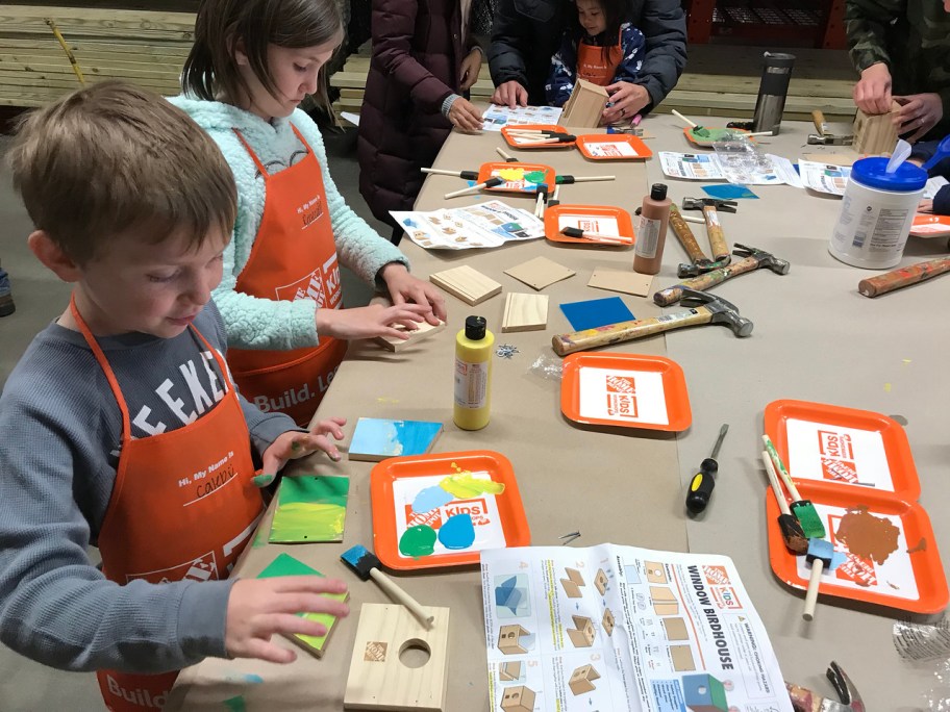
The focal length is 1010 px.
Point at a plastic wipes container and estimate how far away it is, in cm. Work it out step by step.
Position in the image: (877, 213)
Edge pixels: (855, 265), (901, 163)
Size in the image = √((901 − 855)² + (265 − 163)²) = 112 px
True size ≈ 19.3 cm
Depth = focal length × true size / size in the image = 1010 × 19.3 / 112 = 174.0 cm
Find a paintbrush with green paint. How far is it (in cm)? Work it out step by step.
Position in the image: (797, 500)
Edge pixels: (763, 435), (820, 538)
Size in the image = √((820 − 763)² + (538 − 435)²) = 118 px
True size ≈ 14.6 cm
Depth = focal length × true size / size in the image = 1010 × 14.6 / 118 = 125.0 cm
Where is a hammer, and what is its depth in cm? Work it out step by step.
Position in the image: (657, 325)
Edge pixels: (551, 344), (736, 308)
Size in the image = √((736 − 551)² + (344 − 308)²) = 188 px
True size ≈ 29.8 cm
Depth = focal length × true size / size in the image = 1010 × 29.8 / 188 = 160.1 cm
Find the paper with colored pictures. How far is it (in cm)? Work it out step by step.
Position in the image: (470, 226)
Edge pixels: (402, 227), (543, 224)
Size in the image = √((543 − 402)² + (227 − 224)²) = 141 px
True size ≈ 26.2 cm
Depth = focal length × true size / size in the image = 1010 × 26.2 / 141 = 187.7 cm
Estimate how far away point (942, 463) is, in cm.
135.6
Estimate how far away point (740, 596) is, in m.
1.165
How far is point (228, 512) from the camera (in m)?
1.317
